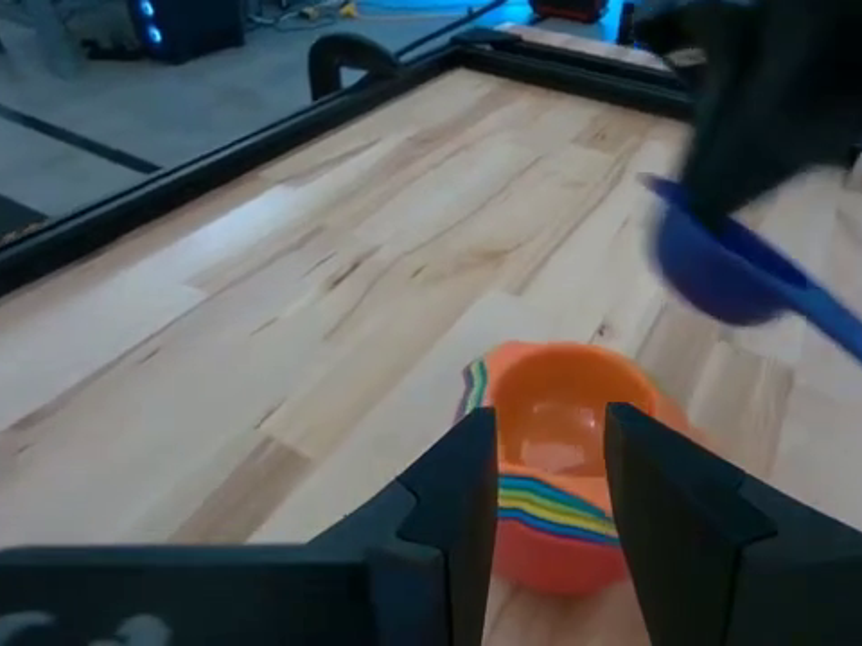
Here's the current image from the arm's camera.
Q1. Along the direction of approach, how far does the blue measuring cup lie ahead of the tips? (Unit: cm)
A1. About 5.2 centimeters.

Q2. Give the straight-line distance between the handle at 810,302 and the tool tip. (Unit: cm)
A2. About 8.6 centimeters.

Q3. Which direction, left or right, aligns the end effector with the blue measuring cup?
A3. Right.

